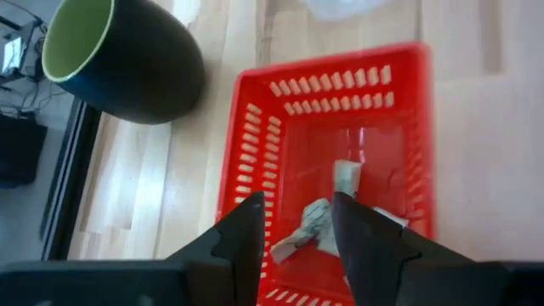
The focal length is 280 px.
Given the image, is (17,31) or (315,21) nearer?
(315,21)

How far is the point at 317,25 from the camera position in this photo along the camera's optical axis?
231 millimetres

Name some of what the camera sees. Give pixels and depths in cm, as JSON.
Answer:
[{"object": "red basket", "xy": [246, 144], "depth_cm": 18.3}]

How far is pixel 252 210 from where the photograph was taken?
86 millimetres

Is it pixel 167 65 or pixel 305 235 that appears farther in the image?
pixel 167 65

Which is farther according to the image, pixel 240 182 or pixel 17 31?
pixel 17 31

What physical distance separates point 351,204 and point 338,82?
99 millimetres

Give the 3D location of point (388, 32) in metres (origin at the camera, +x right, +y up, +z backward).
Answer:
(0.084, 0.091, -0.202)

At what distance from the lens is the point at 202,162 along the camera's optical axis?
252mm

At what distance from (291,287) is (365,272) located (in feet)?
0.408

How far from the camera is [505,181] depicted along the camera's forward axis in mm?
151

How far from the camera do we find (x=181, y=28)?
235mm

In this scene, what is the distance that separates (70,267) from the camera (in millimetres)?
35

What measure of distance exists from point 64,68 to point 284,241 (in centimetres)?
21.5

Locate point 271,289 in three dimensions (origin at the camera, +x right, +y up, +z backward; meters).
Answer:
(-0.002, -0.091, -0.187)

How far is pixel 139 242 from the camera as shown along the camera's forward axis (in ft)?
0.863

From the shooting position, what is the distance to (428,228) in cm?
11.7

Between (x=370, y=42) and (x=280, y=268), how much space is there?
178 mm
